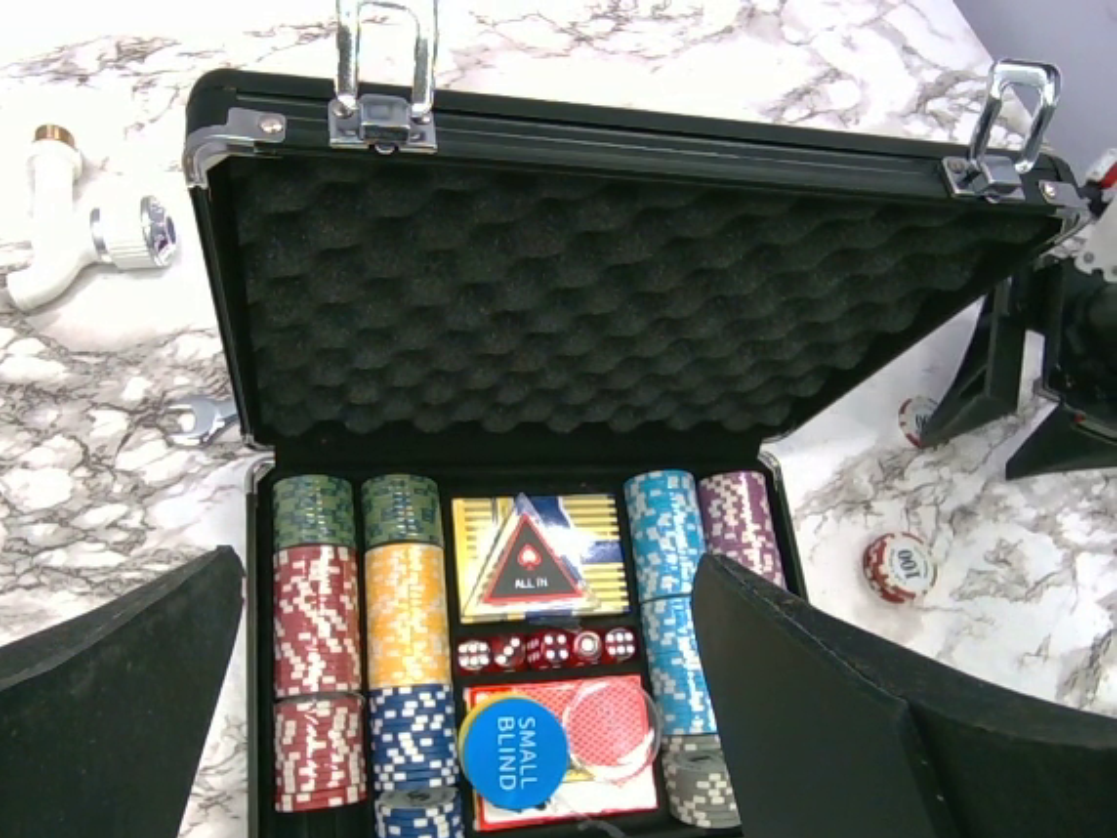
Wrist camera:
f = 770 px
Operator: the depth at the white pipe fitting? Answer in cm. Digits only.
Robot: 40.9
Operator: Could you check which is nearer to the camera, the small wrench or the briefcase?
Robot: briefcase
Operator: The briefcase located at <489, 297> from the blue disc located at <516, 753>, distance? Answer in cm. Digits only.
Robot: 20.8
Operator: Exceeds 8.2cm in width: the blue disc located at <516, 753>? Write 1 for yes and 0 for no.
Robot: 0
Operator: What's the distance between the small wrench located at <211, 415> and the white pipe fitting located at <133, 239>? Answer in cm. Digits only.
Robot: 10.2
